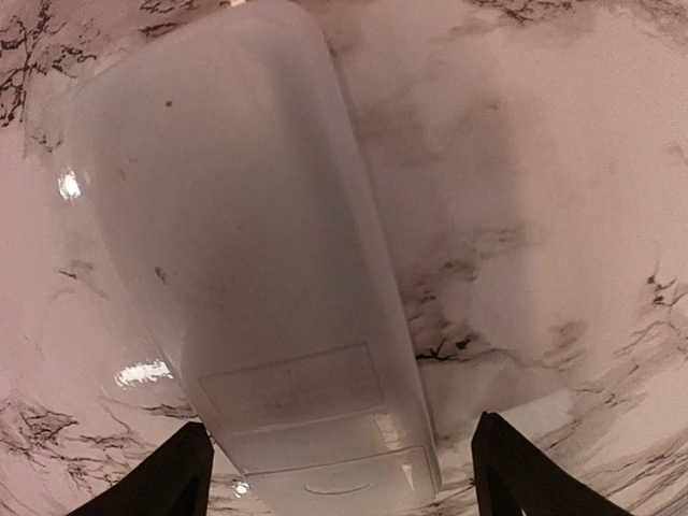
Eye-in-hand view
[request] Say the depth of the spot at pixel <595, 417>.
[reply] Approximately 4.1 inches.
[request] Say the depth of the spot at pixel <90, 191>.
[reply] Approximately 3.0 inches.
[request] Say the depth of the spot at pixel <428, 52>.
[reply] Approximately 2.6 inches.
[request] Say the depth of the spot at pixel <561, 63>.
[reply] Approximately 2.6 inches.
